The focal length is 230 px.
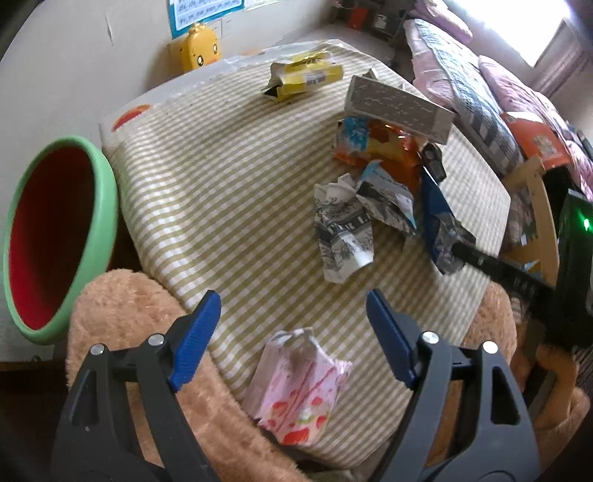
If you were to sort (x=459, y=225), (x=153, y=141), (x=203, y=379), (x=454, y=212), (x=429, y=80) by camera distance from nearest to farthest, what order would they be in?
1. (x=203, y=379)
2. (x=459, y=225)
3. (x=153, y=141)
4. (x=454, y=212)
5. (x=429, y=80)

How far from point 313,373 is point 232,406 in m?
0.061

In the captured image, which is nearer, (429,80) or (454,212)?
(454,212)

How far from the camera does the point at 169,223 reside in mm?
176

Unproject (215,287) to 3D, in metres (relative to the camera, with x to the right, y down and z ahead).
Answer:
(-0.066, 0.044, 0.175)

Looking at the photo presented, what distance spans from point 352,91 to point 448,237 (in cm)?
16.6

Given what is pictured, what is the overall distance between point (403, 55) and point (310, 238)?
2.001m

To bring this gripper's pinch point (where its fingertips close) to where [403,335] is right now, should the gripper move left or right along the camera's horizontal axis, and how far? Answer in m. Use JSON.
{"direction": "right", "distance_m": 0.042}

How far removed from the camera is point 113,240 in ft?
0.534

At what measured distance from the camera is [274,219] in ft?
0.672

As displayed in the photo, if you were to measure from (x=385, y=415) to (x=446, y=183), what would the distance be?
30.1cm

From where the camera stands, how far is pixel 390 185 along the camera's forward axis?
0.627 feet

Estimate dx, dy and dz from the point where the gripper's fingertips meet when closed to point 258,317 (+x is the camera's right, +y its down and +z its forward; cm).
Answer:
(-3.0, 3.3, 4.2)

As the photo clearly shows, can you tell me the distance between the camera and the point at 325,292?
0.190 meters

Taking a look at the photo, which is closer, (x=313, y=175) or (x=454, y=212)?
(x=313, y=175)

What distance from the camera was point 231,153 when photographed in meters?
0.221

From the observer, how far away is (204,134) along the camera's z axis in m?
0.226

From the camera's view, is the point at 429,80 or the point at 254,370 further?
the point at 429,80

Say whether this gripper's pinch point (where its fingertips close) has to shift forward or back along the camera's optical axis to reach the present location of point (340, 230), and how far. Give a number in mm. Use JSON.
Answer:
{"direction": "forward", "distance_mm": 43}

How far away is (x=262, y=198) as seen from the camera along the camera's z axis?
0.689ft

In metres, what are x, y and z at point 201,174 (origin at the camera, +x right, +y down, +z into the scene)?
(-0.093, -0.058, 0.208)

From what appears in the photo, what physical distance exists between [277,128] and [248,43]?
36.29 inches

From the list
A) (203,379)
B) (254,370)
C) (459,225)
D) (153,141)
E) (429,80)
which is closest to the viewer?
(203,379)

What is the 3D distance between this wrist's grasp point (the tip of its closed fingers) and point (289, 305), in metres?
0.056

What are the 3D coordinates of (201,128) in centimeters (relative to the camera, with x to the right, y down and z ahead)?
(-10.9, -12.1, 22.8)

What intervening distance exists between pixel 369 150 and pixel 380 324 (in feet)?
0.537

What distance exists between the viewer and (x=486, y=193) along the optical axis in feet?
0.943
